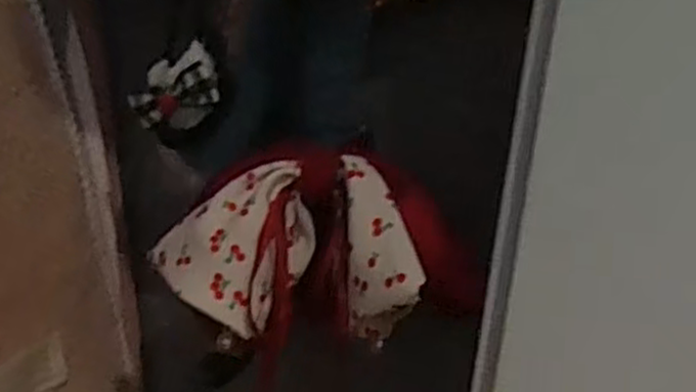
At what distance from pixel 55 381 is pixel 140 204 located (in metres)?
0.16

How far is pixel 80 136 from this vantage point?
510 millimetres

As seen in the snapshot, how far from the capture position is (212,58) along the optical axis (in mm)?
429

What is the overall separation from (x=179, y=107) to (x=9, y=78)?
4.87 inches

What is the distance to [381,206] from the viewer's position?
354 millimetres

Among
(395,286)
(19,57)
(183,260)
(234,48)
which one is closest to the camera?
(395,286)

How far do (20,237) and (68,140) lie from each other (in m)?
0.07

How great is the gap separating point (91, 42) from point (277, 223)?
24.2 cm

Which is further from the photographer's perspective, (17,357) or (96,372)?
(96,372)

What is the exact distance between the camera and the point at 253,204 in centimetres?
37.6

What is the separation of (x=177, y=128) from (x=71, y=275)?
0.416 feet

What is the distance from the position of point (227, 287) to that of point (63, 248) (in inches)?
6.46

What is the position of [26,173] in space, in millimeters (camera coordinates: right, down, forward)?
(-190, -13, 467)

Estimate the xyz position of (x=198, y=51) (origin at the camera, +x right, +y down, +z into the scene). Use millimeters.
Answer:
(-81, -78, 428)

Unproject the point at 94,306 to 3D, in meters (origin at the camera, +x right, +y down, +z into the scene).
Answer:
(-0.161, 0.070, 0.501)

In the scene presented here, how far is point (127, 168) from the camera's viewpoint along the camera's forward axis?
583mm

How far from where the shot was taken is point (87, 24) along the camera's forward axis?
53.7 centimetres

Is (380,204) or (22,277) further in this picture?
(22,277)

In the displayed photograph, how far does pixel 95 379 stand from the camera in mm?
500

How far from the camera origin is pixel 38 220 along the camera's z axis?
0.47 metres

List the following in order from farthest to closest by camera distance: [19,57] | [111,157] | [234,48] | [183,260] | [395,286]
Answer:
[111,157]
[19,57]
[234,48]
[183,260]
[395,286]

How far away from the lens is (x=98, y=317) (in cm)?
50.4

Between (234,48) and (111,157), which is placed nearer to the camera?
(234,48)
